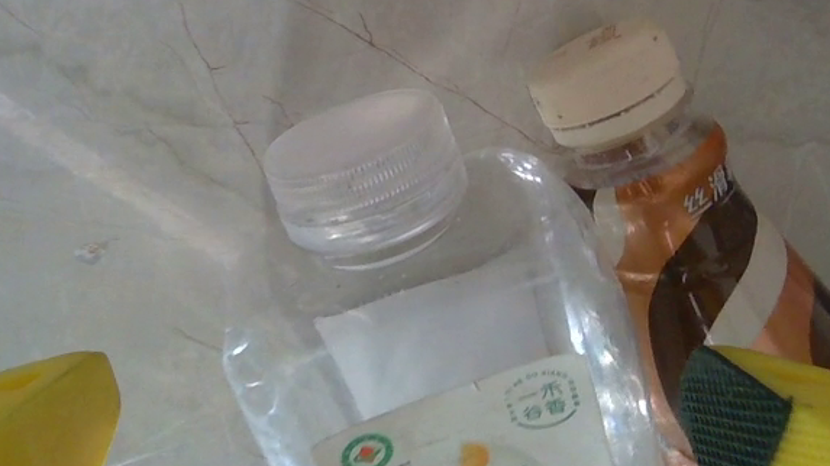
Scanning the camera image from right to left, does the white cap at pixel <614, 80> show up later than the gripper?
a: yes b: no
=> b
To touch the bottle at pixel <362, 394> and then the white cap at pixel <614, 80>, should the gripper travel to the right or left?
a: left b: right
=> b
